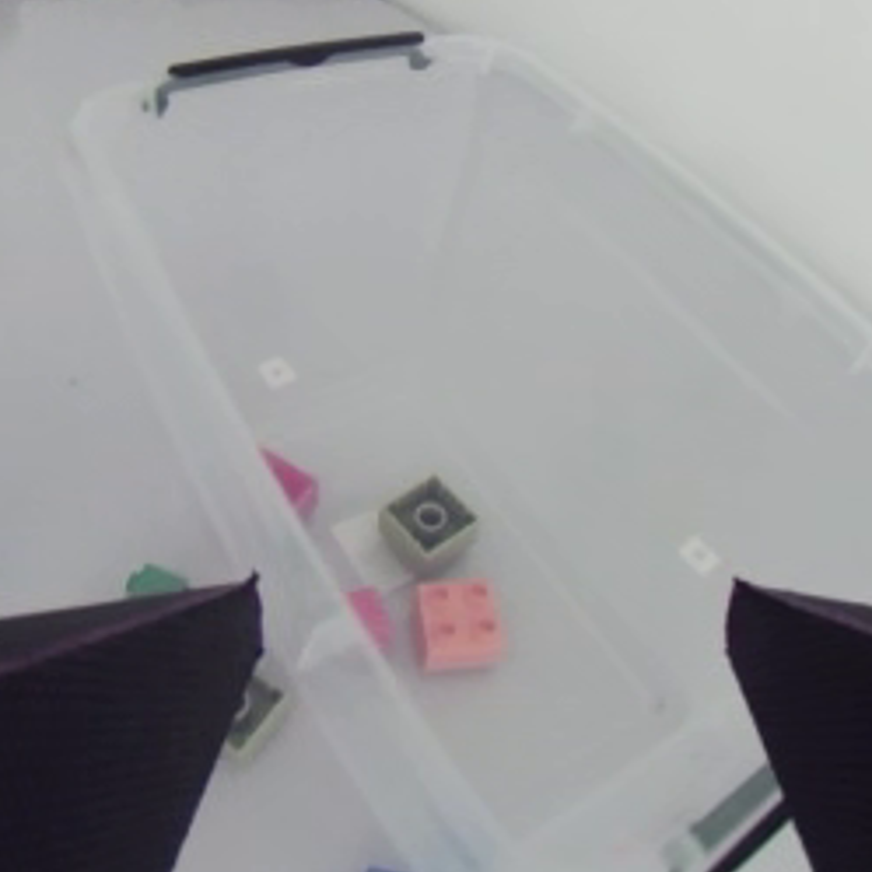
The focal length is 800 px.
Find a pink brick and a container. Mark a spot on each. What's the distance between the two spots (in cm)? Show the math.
Pink brick: pixel (460, 628), depth ~ 30.3 cm
Container: pixel (439, 292), depth ~ 39.2 cm
Difference in the image plane ~ 14.3 cm
Depth difference = 39.2 - 30.3 = 8.9 cm
Total distance = sqrt(difference in the image plane**2 + depth difference**2) = sqrt(14.3**2 + 8.9**2) = 16.8 cm
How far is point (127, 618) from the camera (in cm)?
7.2
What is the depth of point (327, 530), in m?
0.346
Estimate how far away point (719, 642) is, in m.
0.345
